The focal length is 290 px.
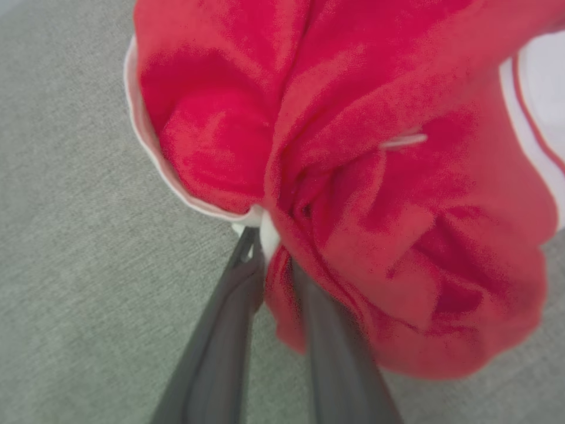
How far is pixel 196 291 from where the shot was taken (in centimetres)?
10.1

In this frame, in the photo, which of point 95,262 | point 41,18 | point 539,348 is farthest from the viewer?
point 41,18

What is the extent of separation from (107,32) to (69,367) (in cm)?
13.9

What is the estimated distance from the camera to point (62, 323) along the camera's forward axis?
0.105m

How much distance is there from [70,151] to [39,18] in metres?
0.082

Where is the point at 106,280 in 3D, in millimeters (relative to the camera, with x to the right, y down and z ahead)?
(-64, 25, 105)

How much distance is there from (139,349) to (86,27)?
0.468ft

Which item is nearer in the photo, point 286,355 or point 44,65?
point 286,355

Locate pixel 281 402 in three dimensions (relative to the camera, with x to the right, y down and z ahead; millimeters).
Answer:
(-1, 61, 93)

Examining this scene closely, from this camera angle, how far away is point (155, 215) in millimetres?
107

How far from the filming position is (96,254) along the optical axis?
10.8cm

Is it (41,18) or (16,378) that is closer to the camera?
(16,378)

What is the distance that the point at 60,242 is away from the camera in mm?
110

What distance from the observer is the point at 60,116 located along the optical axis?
121 millimetres

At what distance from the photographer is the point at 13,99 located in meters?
0.127

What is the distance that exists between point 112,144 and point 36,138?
0.038 metres

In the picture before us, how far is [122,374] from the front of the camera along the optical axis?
0.100 metres
